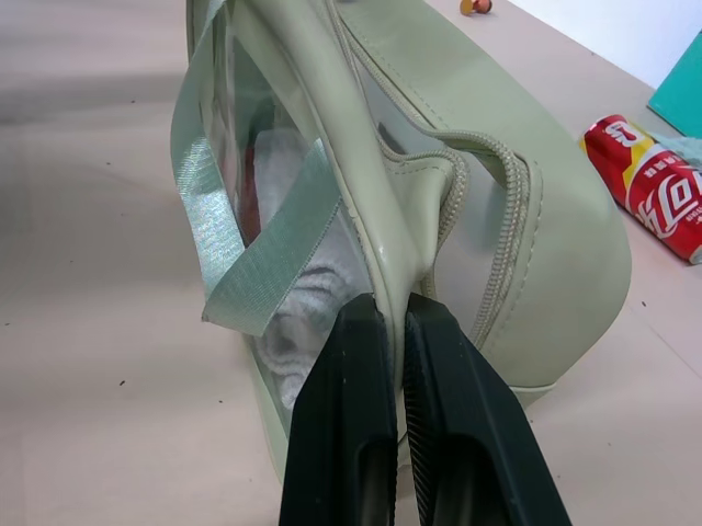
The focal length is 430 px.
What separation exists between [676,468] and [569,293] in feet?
0.650

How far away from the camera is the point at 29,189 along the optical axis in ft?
0.941

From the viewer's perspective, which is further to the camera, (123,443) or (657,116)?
(657,116)

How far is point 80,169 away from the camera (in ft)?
1.006

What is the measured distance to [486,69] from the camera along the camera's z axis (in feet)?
0.437

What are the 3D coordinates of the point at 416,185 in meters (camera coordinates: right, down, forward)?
(0.017, -0.018, 0.102)

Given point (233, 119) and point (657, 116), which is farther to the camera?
point (657, 116)

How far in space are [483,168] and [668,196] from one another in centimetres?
31.4

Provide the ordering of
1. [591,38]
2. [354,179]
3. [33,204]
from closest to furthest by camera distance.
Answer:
1. [354,179]
2. [33,204]
3. [591,38]

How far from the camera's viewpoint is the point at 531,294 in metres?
0.100

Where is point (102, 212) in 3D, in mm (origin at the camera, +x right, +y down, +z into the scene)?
(-159, -34, 284)

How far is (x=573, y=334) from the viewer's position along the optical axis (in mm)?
111

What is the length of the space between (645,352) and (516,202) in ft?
0.814

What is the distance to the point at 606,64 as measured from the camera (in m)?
0.623

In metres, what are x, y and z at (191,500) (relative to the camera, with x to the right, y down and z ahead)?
(-0.064, 0.100, 0.182)

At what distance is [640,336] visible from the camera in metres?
0.283

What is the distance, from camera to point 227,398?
214 millimetres

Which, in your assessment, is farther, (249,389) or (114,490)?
(249,389)

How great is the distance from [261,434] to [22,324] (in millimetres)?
138

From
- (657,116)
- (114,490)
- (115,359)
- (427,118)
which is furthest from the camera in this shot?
(657,116)

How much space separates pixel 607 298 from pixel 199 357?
0.617 ft

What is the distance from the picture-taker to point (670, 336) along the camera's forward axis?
287mm

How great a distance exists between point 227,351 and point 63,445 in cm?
8.1
